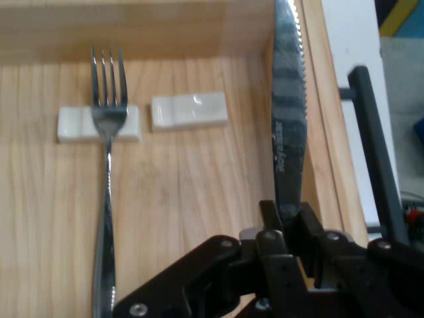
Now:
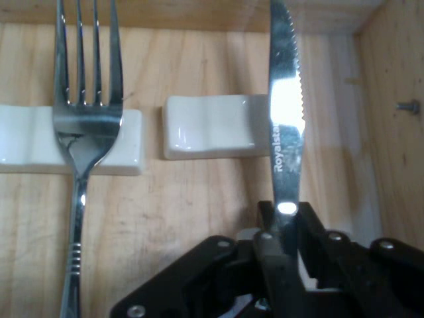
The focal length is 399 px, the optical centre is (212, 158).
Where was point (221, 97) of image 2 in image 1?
[182, 96]
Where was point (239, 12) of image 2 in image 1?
[190, 48]
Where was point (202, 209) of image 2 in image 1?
[174, 158]
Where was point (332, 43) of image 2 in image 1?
[249, 61]
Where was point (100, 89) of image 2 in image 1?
[115, 95]
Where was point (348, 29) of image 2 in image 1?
[257, 52]
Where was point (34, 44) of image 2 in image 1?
[77, 74]
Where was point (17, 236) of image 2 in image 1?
[76, 176]
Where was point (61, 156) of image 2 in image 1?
[97, 132]
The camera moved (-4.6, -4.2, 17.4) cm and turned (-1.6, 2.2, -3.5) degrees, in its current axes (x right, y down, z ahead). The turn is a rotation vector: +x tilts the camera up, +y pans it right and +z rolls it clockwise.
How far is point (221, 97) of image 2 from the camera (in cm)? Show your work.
Same point in image 1: (182, 96)
Lens distortion: small
With the camera's turn undone = (182, 96) rotated by (1.6, -2.2, 3.5) degrees = (171, 82)
Disparity in x = 171 - 221 = -50 px
Pixels from centre = 171 - 212 = -41 px
Depth = (focal length * move right - pixels from centre * move ahead) / disparity = (399 * (-4.6) - (-41) * 17.4) / (-50) = (-1835.4 - (-713.4)) / (-50) = -1122 / (-50) = 22.4 cm
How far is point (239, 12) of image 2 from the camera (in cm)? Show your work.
Same point in image 1: (190, 48)
Lens distortion: small
With the camera's turn undone = (190, 48) rotated by (1.6, -2.2, 3.5) degrees = (182, 34)
Disparity in x = 182 - 239 = -57 px
Pixels from centre = 182 - 212 = -30 px
Depth = (focal length * move right - pixels from centre * move ahead) / disparity = (399 * (-4.6) - (-30) * 17.4) / (-57) = (-1835.4 - (-522)) / (-57) = -1313.4 / (-57) = 23.0 cm
